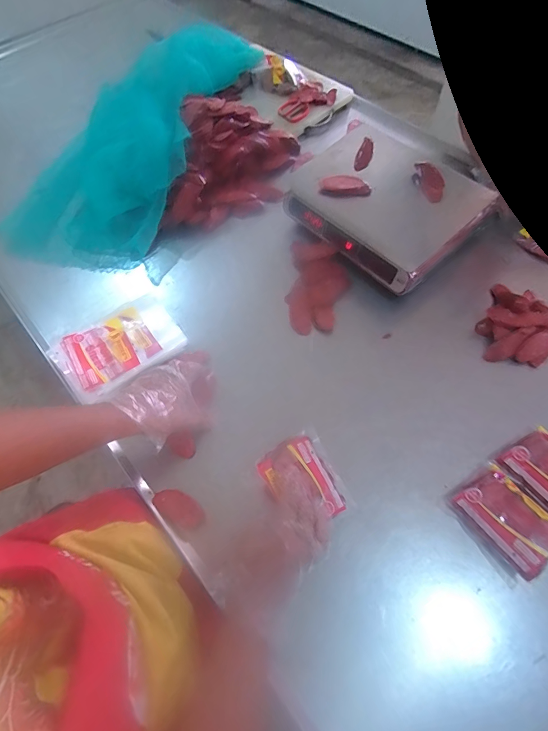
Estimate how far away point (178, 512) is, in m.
0.586
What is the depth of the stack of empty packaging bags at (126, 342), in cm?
71.4
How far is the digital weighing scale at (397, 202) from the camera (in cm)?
77.5
